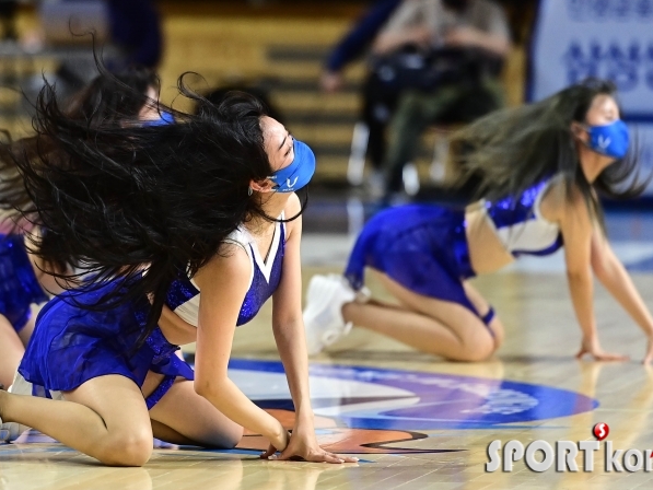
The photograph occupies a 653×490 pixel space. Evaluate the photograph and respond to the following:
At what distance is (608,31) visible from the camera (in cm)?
1975

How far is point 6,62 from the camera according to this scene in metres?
24.4

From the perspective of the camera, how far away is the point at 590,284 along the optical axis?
9413 millimetres

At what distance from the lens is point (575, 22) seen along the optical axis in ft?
65.0

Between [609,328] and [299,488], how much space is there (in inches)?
209

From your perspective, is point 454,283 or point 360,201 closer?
point 454,283

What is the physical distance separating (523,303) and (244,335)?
208cm

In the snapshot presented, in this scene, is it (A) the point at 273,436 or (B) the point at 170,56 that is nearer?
(A) the point at 273,436

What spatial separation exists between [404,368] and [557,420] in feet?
6.76

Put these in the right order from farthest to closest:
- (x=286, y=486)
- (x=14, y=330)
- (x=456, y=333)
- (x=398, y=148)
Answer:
(x=398, y=148) > (x=456, y=333) > (x=14, y=330) > (x=286, y=486)

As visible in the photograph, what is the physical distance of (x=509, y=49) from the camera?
66.3ft

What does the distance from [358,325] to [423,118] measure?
1026cm

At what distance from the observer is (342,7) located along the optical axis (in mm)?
24891

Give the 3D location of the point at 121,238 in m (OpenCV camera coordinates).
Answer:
(-0.49, -0.01, 6.36)

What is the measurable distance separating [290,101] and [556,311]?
13.2 m

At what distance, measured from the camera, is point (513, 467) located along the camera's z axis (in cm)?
625

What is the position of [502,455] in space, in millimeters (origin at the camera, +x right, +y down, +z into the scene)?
(430, 514, 6468)

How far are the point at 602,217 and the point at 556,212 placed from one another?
8.7 inches

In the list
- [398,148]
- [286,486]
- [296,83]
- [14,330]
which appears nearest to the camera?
[286,486]

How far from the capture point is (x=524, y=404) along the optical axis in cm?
800

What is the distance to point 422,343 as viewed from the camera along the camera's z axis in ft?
32.4

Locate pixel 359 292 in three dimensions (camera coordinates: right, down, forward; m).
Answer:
(0.13, 0.18, 10.16)

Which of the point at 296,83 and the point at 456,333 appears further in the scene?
the point at 296,83
